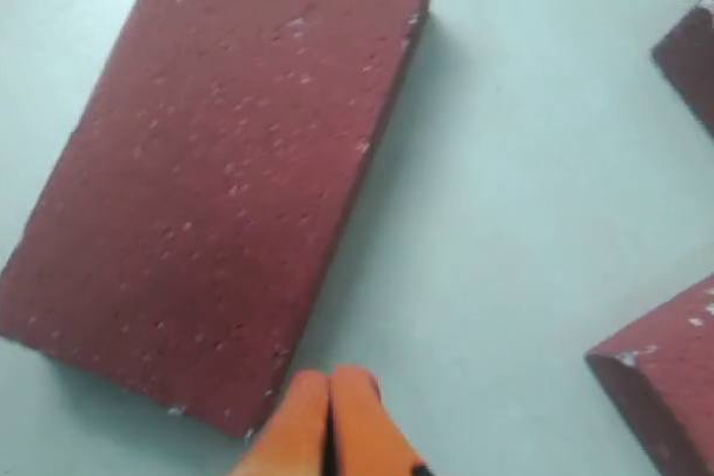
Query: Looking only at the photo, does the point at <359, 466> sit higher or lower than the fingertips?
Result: lower
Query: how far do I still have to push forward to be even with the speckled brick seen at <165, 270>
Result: around 115 millimeters
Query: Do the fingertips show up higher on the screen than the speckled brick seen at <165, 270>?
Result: no
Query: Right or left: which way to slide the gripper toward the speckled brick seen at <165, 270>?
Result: left
